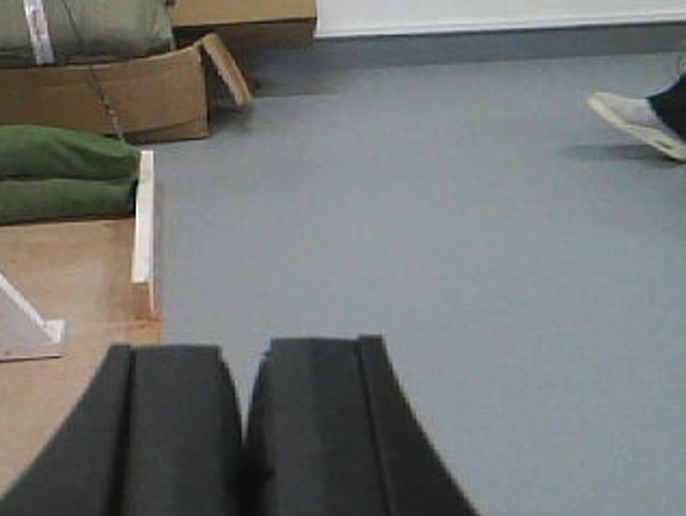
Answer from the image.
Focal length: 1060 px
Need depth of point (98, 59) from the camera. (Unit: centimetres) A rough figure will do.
Maybe 262cm.
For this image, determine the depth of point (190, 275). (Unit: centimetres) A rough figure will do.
213cm or so.
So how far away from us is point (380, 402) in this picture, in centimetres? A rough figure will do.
About 11cm.
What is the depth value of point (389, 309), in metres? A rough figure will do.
About 2.03m.
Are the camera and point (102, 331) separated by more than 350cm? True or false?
false
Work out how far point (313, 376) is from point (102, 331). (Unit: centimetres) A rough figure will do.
They're about 185cm apart.
